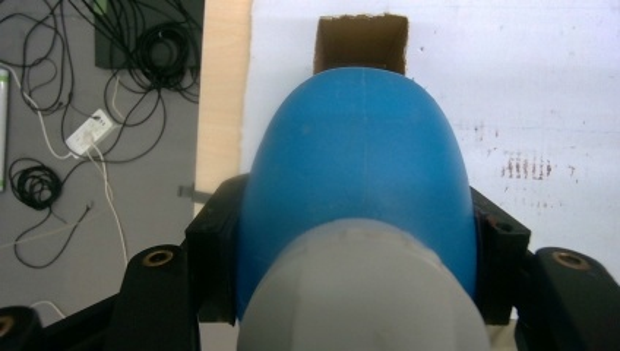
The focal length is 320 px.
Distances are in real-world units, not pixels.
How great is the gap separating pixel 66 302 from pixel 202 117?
1.34 m

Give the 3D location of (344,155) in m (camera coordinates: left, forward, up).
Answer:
(-0.008, 0.074, 0.005)

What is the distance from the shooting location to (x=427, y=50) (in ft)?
1.62

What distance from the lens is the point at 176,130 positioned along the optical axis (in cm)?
124.9

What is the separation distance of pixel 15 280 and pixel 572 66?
200.0cm

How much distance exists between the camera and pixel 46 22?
1274 mm

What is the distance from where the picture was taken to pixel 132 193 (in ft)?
4.22

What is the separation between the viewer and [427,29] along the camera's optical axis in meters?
0.49

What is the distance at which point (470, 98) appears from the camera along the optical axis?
490 mm

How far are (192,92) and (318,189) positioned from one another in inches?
50.40

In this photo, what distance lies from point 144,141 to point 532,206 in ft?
4.23

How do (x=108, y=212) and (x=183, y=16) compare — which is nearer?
(x=183, y=16)

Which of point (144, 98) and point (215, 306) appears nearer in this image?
point (215, 306)

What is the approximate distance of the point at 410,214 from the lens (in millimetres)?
71

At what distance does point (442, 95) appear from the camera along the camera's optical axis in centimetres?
49.5

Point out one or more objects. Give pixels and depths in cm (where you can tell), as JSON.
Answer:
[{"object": "pale grey cap", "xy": [360, 285]}, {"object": "white-topped counter", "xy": [527, 88], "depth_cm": 48.1}]

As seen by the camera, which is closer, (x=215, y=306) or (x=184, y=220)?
(x=215, y=306)

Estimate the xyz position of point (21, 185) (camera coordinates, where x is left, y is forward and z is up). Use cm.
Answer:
(122.2, 133.3, -3.9)
